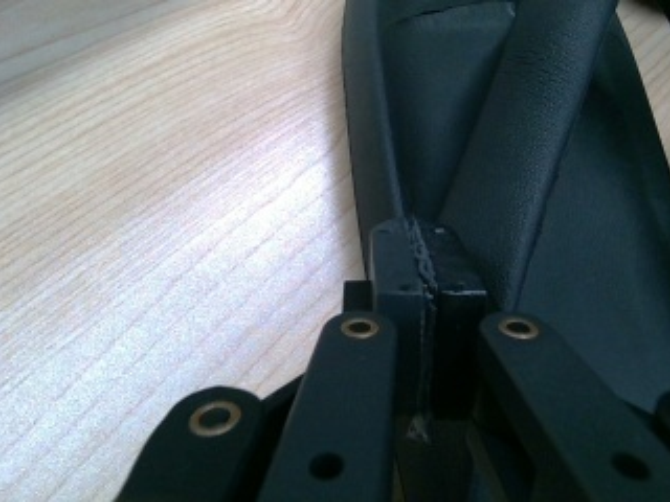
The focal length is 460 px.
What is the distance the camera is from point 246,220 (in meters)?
0.141

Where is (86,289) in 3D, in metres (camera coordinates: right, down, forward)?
(-0.067, 0.010, 0.126)

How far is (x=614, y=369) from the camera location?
0.413ft

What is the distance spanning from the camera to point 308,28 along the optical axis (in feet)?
0.556

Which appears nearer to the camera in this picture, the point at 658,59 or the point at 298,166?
the point at 298,166

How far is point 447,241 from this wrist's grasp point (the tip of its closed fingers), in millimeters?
18

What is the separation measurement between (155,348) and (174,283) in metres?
0.018

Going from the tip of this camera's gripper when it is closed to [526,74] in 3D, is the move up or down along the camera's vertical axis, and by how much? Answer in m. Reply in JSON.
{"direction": "up", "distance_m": 0.041}

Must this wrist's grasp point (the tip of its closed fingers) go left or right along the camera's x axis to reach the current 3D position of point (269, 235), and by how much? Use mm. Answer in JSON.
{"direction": "left", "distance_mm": 37}

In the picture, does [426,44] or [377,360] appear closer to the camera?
[377,360]

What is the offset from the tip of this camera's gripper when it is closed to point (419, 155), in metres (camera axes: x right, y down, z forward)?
(0.008, -0.030, 0.021)

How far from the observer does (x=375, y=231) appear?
0.319 ft

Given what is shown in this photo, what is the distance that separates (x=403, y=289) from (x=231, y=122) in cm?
9.8

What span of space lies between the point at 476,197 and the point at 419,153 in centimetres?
3.8

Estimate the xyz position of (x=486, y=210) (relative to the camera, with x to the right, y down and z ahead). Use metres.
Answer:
(0.033, -0.009, 0.097)

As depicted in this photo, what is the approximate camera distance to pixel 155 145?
14.4 cm

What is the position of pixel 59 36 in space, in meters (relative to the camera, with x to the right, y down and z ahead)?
(-0.088, -0.069, 0.150)

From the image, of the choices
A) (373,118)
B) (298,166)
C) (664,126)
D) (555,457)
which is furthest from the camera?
(664,126)

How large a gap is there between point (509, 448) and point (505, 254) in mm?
39

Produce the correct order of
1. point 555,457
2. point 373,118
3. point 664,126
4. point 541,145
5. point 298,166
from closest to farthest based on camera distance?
point 555,457 < point 541,145 < point 373,118 < point 298,166 < point 664,126

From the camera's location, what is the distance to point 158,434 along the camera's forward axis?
5.8 cm

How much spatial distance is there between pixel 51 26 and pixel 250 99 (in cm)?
6.6

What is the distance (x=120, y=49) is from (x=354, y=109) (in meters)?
0.080

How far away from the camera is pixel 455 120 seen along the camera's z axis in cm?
14.0

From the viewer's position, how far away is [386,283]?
0.081 meters

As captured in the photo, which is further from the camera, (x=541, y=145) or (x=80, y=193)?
(x=80, y=193)

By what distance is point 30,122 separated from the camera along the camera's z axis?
0.457 ft
